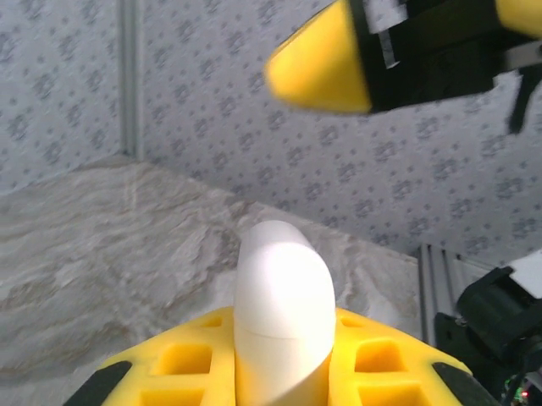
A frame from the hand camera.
Ranking the spot at x=356, y=21 and the spot at x=163, y=335 by distance from the camera, which comes out farther? The spot at x=356, y=21
Ranking the spot at x=209, y=339 and the spot at x=450, y=120 by distance from the camera, which comes out farther? The spot at x=450, y=120
Ranking the spot at x=262, y=42 and the spot at x=295, y=378 by distance from the camera, which comes out farther? The spot at x=262, y=42
the depth at the spot at x=41, y=82? 23.4 inches
Estimate the real-world distance between the spot at x=295, y=378 and the spot at x=209, y=339. 0.8 inches
Let me check the distance from the spot at x=163, y=335 to the spot at x=262, y=42. 26.6 inches
